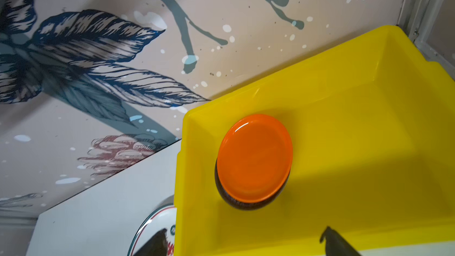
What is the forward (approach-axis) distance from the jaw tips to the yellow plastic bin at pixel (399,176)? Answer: 0.143 m
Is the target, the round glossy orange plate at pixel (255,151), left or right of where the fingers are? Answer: Right
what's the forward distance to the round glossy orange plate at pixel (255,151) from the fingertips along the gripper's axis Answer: 0.227 m
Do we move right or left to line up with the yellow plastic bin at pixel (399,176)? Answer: Right
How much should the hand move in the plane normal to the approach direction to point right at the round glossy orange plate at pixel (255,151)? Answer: 0.020 m to the right, then 0.091 m down
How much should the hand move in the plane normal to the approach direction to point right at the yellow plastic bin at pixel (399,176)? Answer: 0.218 m to the right, then 0.079 m down
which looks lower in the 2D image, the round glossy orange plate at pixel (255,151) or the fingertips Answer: The fingertips
